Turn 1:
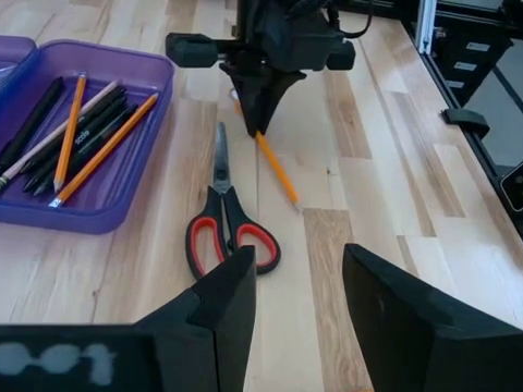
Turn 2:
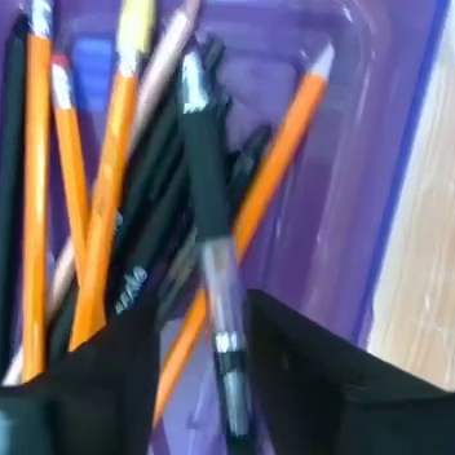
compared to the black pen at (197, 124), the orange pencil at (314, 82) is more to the right in this shot.
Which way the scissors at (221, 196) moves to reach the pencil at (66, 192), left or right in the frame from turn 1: left.
